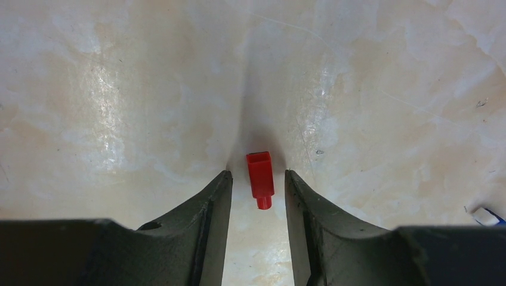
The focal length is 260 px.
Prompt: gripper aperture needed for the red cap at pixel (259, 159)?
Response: 1.2 cm.

